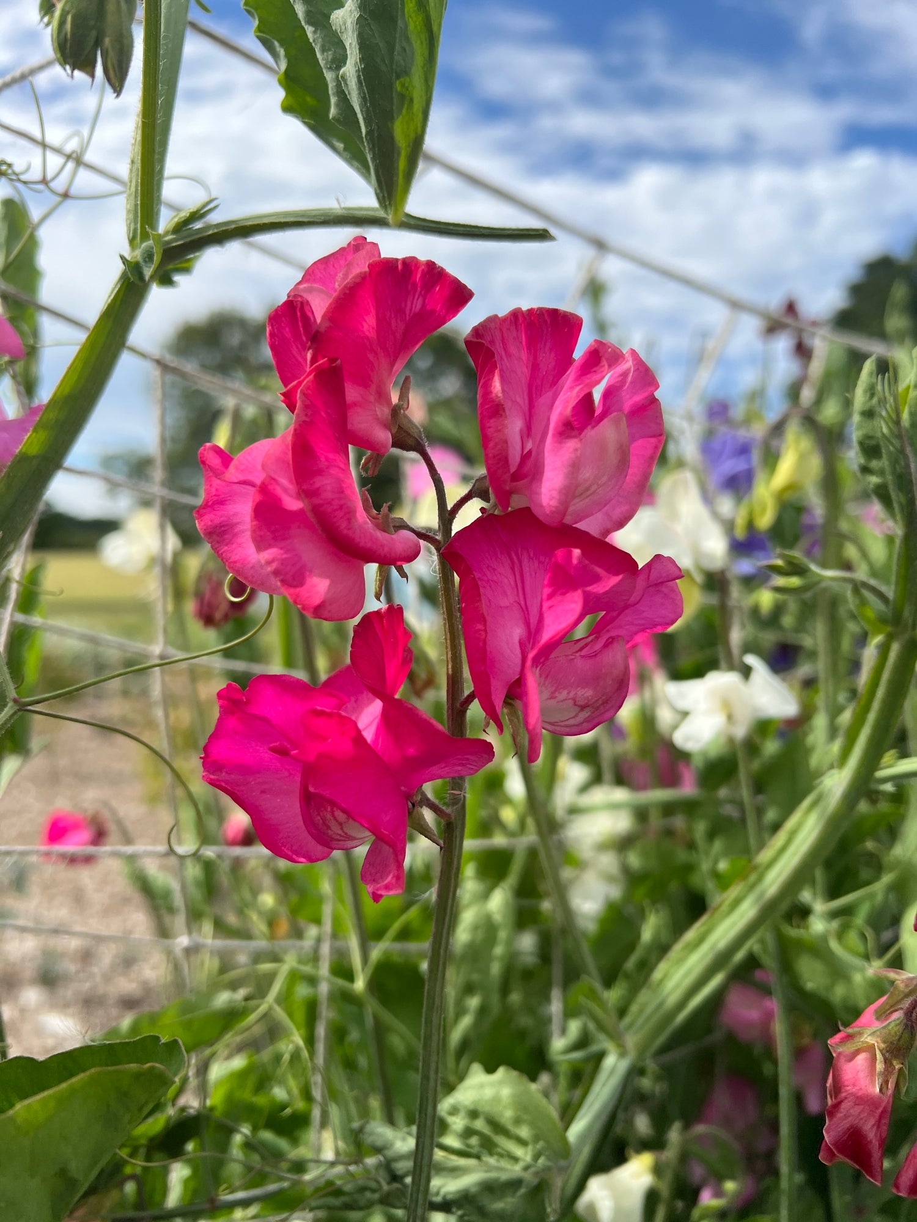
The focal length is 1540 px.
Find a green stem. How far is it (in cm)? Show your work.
Pixel: (550, 854)
Edges: (506, 705), (601, 993)
Size in pixels = sqrt((601 - 506)^2 + (993 - 705)^2) = 303 px
Real size ≈ 7.2 cm
Depth = focal length * real size / size in pixels = 1540 * 7.2 / 303 = 36.6 cm
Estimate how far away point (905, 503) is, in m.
0.325
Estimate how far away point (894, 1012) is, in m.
0.287
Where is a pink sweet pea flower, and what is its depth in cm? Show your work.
Pixel: (337, 754)
Edges: (230, 795), (479, 739)
Size in pixels = sqrt((479 - 230)^2 + (795 - 739)^2) = 255 px
Real size ≈ 4.2 cm
Depth = focal length * real size / size in pixels = 1540 * 4.2 / 255 = 25.4 cm
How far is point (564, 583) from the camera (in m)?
0.251
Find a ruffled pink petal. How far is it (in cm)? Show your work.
Pixel: (335, 473)
Edges: (305, 377), (369, 561)
Size in pixels = sqrt((369 - 305)^2 + (561 - 377)^2) = 195 px
Real size ≈ 3.1 cm
Depth = focal length * real size / size in pixels = 1540 * 3.1 / 195 = 24.5 cm
